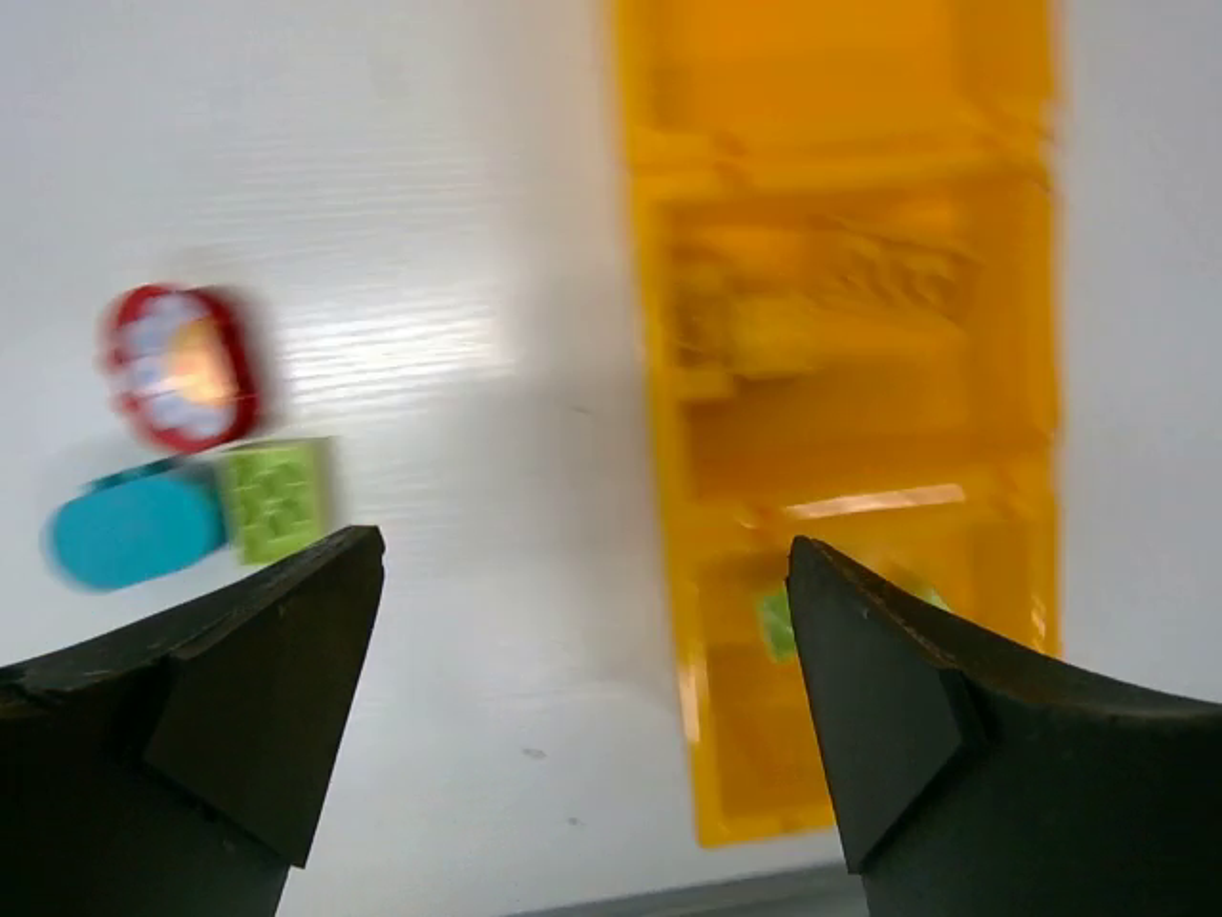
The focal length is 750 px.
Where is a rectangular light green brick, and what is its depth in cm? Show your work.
Location: (273, 491)
Edge pixels: (225, 505), (324, 498)
Size in the image = sqrt((324 - 225)^2 + (505 - 498)^2) = 99 px
Physical size ≈ 3.7 cm
Distance from the camera = focal length * physical size / size in the image = 750 * 3.7 / 99 = 28.0 cm
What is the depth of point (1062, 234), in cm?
33.0
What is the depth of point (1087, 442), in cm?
34.8
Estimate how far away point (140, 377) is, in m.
0.276
